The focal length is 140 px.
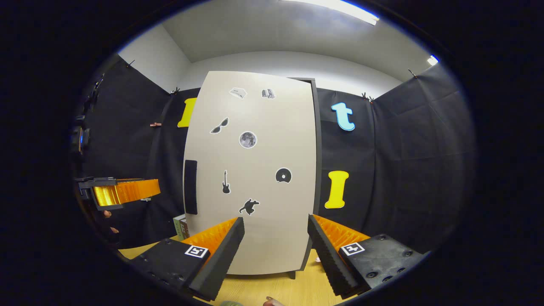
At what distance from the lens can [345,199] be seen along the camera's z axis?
0.840 meters

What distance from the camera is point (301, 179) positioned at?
357 mm

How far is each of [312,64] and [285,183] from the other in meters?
1.474

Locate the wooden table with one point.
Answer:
[272,289]

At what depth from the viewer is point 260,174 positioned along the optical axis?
34.5cm

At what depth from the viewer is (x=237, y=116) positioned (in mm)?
353

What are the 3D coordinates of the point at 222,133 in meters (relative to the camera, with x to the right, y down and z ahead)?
(-0.132, -0.069, 0.338)

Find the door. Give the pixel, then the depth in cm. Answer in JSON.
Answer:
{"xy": [255, 169], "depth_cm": 34.5}

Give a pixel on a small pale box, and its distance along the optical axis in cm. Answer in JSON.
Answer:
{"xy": [180, 227], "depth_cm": 51.0}

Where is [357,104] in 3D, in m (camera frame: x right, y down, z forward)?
(0.766, -0.529, 0.968)

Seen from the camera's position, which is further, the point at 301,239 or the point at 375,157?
the point at 375,157

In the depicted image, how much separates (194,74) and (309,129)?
142.1 cm

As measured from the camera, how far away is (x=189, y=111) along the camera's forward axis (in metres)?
0.882

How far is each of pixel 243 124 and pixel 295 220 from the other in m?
0.334

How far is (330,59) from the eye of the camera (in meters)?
1.135

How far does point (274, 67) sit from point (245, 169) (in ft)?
4.239

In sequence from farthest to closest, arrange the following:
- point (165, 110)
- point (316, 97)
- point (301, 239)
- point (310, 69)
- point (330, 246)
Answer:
point (310, 69), point (165, 110), point (316, 97), point (301, 239), point (330, 246)

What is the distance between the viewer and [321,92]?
1.011 meters

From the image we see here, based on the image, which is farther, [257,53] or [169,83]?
[257,53]

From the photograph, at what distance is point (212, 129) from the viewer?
0.332 metres
